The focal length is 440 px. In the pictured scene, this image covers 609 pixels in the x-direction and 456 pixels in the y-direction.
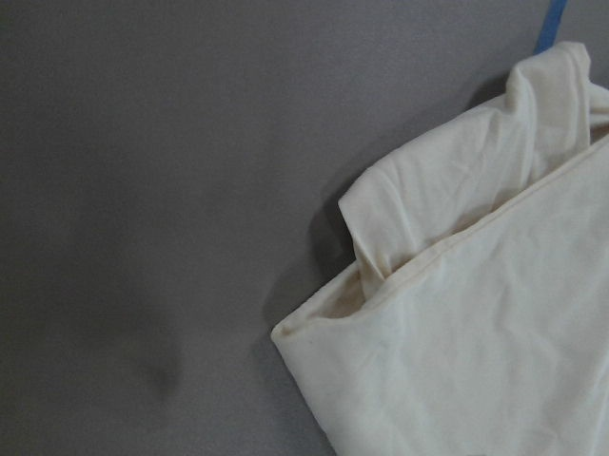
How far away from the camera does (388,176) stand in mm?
184

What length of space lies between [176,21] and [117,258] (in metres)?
0.089

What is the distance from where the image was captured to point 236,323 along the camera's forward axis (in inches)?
6.83

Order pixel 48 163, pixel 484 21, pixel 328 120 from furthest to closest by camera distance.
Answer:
pixel 484 21 > pixel 328 120 > pixel 48 163

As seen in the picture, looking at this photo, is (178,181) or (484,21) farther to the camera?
(484,21)

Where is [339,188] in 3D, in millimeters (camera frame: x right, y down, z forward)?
(14, -18, 187)

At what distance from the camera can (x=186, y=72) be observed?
0.163 metres

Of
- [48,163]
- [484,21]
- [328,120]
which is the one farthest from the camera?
[484,21]

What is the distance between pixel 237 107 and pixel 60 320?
9.9cm

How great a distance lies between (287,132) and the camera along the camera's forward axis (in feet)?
0.582

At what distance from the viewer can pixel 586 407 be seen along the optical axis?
0.235 meters

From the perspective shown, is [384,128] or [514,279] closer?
[384,128]

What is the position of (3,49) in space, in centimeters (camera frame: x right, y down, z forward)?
(-9.8, -5.9, 14.3)

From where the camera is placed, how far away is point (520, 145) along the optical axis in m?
0.210

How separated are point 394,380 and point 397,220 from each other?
0.228ft

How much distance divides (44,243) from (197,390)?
0.077 meters

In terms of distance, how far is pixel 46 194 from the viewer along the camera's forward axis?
149 millimetres

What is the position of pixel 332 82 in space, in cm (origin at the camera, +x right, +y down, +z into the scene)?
(1.1, -6.1, 18.3)

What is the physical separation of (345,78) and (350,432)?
0.146 m

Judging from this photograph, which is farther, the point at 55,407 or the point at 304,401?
the point at 304,401

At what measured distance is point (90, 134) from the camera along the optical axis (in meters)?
0.153

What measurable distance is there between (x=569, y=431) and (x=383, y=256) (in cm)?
15.0

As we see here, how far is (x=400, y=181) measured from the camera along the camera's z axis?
187mm
